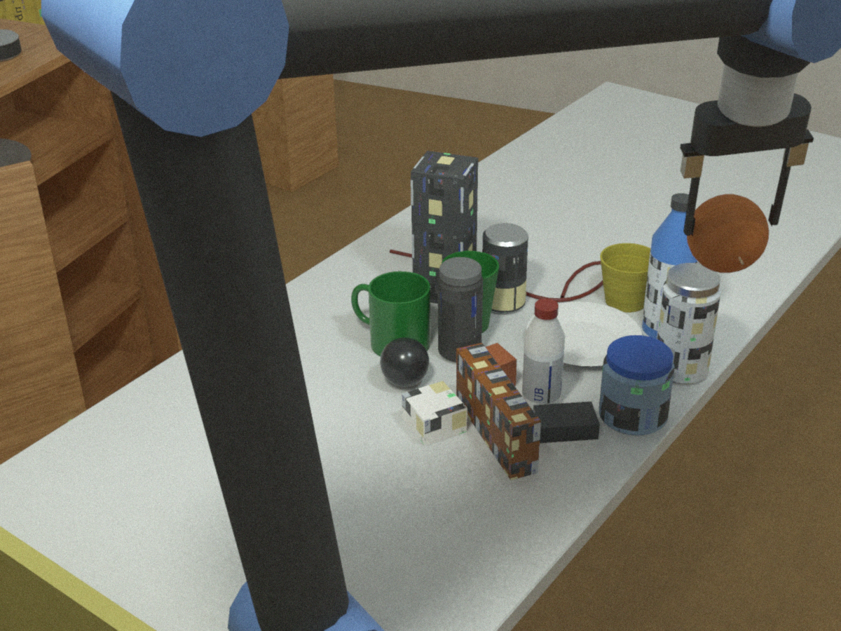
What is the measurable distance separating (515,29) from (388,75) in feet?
11.921

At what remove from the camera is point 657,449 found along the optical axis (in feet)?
4.684

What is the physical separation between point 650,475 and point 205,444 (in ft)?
4.325

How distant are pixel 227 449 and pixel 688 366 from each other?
819mm

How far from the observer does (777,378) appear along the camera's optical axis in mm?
2778

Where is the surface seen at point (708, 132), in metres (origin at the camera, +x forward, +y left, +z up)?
(1.068, -0.272, 0.172)

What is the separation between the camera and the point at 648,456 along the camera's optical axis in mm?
1409

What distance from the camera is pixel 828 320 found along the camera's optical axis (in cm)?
299.0

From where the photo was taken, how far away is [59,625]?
3.539 feet

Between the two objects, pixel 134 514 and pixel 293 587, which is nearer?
pixel 293 587

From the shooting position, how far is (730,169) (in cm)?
207.6

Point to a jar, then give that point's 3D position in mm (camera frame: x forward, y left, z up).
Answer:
(636,385), at (1392, -265, -86)

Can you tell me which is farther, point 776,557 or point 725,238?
point 776,557

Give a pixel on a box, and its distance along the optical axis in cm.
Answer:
(442,212), 161.7 cm

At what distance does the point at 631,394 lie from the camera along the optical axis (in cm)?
140.0

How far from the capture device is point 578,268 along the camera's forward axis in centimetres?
178.9

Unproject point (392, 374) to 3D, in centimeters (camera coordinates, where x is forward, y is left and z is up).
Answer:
(149.9, 3.7, -7.8)

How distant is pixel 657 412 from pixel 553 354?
0.148 m

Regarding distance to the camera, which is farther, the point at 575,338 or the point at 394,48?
the point at 575,338
